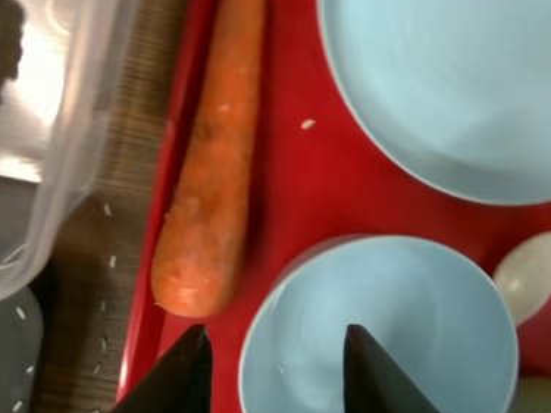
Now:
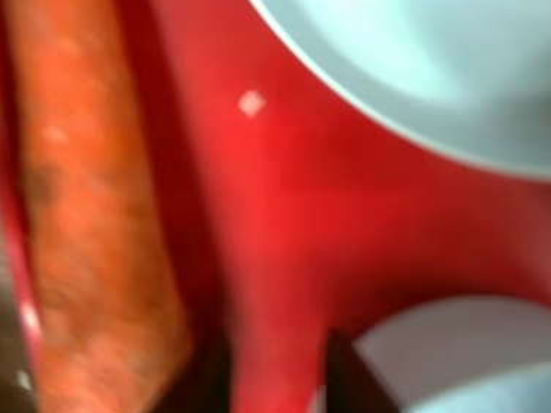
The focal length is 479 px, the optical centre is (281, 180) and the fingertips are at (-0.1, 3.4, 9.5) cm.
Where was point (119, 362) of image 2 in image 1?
[220, 233]
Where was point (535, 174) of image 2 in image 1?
[442, 189]
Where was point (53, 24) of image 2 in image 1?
[239, 58]
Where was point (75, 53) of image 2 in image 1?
[245, 75]
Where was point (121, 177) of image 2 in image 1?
[247, 138]
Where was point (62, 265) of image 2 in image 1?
[207, 175]
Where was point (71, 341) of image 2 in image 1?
[198, 216]
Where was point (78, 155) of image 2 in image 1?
[232, 122]
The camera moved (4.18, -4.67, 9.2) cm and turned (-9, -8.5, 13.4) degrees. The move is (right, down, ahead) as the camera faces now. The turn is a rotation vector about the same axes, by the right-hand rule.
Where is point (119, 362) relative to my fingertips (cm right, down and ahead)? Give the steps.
In image 1: (220, 233)
Lens distortion: small
Without the rotation = (220, 233) rotated by (9, 8.5, -13.4) degrees = (296, 162)
Shift in y = 162 - 362 = -200 px
Pixels from centre = 162 - 180 = -18 px
Depth = (focal length * move down - pixels from centre * move ahead) / shift = (479 * (-4.67) - (-18) * 9.2) / (-200) = (-2236.93 - (-165.6)) / (-200) = -2071.33 / (-200) = 10.4 cm
Right of the camera = (x - centre x) * depth / focal length = (119 - 281) * 10.4 / 479 = -3.5 cm
Down from the camera = (y - centre y) * depth / focal length = (362 - 180) * 10.4 / 479 = 4.0 cm
From the fingertips = (right, down, depth) - fingertips = (-3.5, 4.0, 10.4) - (-0.1, 3.4, 9.5) = (-3.4, 0.6, 0.9) cm
Between the fingers? maybe
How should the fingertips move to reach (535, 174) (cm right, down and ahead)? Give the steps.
In image 1: (442, 189)
Lens distortion: small
Without the rotation = (442, 189) rotated by (9, 8.5, -13.4) degrees = (517, 62)
Shift in y = 62 - 174 = -112 px
Pixels from centre = 62 - 180 = -118 px
Depth = (focal length * move down - pixels from centre * move ahead) / shift = (479 * (-4.67) - (-118) * 9.2) / (-112) = (-2236.93 - (-1085.6)) / (-112) = -1151.33 / (-112) = 10.3 cm
Right of the camera = (x - centre x) * depth / focal length = (535 - 281) * 10.3 / 479 = 5.5 cm
Down from the camera = (y - centre y) * depth / focal length = (174 - 180) * 10.3 / 479 = -0.1 cm
From the fingertips = (right, down, depth) - fingertips = (5.5, -0.1, 10.3) - (-0.1, 3.4, 9.5) = (5.6, -3.5, 0.8) cm
Between the fingers? no
